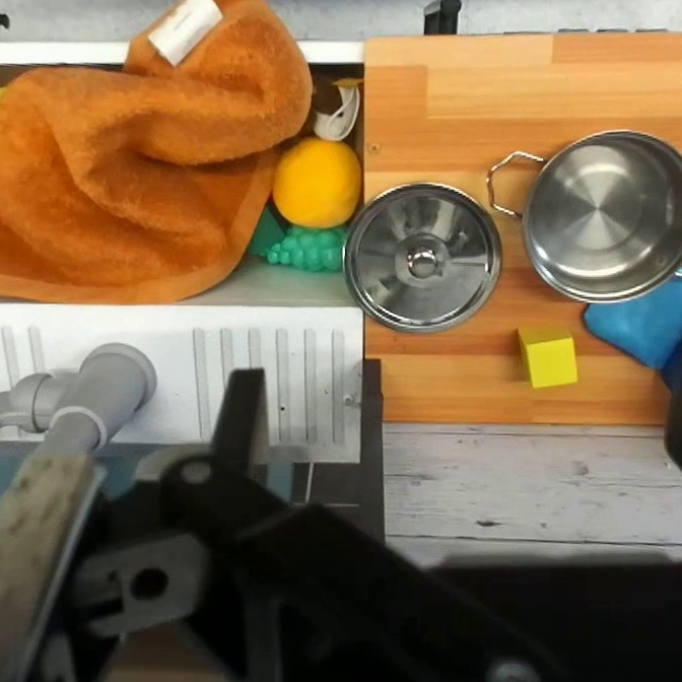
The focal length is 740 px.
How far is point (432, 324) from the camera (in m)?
0.458
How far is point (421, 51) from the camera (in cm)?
42.6
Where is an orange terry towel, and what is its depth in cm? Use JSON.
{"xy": [105, 208], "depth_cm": 46.5}
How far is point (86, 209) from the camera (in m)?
0.482
